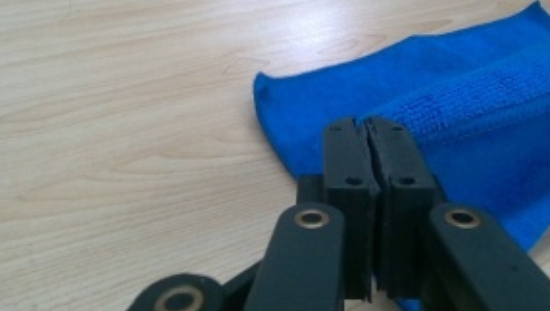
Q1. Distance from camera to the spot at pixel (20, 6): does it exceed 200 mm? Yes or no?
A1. Yes

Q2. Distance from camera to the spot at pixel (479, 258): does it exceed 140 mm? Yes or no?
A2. No

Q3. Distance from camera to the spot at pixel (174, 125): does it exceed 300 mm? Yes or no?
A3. No

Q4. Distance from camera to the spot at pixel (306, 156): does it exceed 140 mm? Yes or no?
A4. Yes

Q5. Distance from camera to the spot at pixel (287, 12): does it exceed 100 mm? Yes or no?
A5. Yes

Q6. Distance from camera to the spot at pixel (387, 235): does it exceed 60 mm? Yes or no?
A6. Yes

